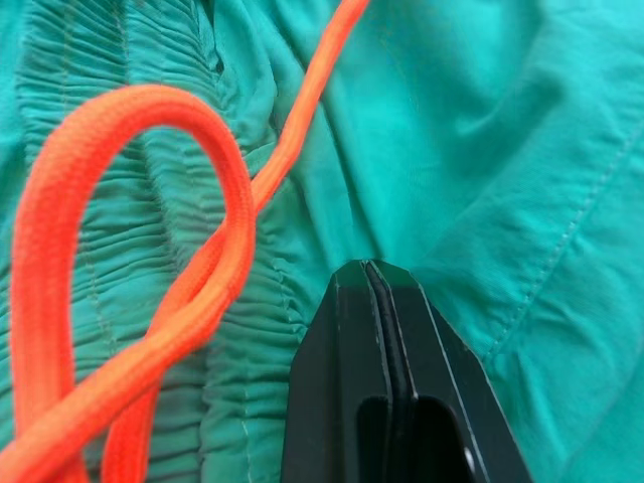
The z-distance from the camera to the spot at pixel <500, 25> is 95 millimeters.
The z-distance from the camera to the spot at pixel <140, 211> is 87 millimeters.
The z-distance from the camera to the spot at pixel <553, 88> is 81 millimeters.
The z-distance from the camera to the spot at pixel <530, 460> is 70 millimeters.
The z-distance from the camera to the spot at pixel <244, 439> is 71 millimeters.
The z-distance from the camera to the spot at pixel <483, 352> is 77 millimeters.
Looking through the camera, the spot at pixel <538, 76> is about 82 millimeters away.
